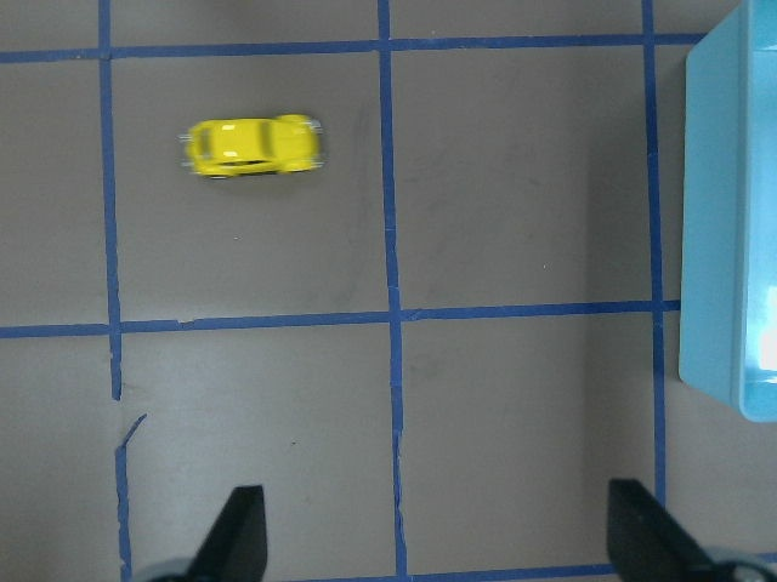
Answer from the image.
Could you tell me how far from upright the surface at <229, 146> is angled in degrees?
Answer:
87
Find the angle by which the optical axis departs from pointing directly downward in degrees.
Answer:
2
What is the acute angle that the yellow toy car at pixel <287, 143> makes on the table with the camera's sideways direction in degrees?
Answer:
7
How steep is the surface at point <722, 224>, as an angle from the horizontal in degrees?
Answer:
87
